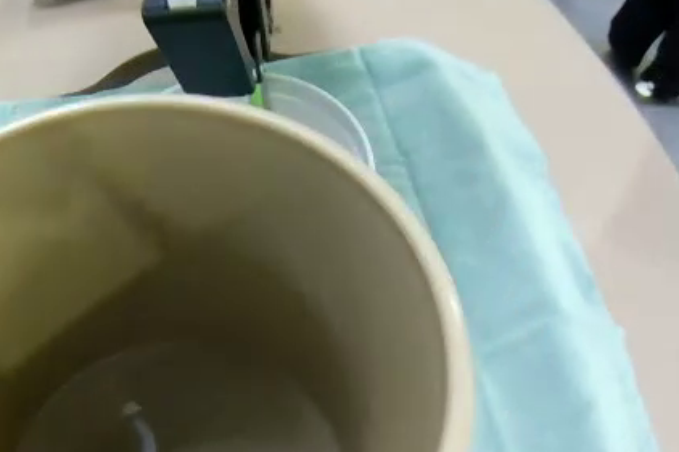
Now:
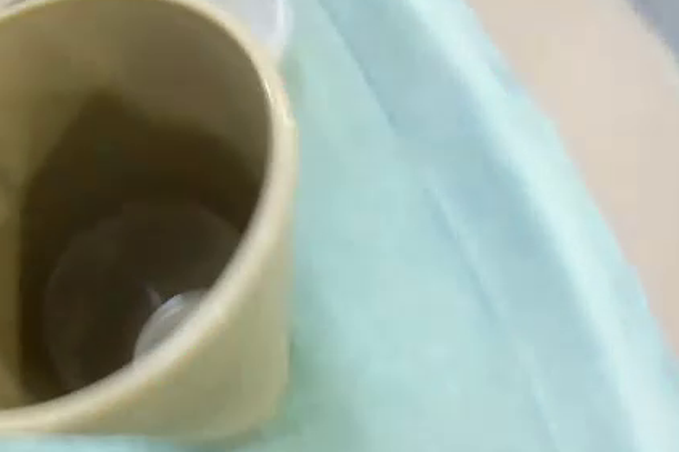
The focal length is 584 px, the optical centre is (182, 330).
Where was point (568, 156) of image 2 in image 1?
[635, 372]
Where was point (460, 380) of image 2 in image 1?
out of view
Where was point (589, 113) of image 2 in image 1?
[662, 325]
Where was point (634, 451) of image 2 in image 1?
out of view
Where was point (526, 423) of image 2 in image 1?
out of view
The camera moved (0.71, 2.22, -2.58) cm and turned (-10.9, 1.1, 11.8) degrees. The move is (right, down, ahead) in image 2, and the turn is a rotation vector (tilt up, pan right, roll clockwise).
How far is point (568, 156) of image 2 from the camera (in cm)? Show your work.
In image 1: (635, 372)
Lens distortion: too large to triangulate
Depth ≈ 22.6 cm
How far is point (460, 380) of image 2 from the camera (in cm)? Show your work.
In image 1: out of view, so can't triangulate
Depth ≈ 20.7 cm
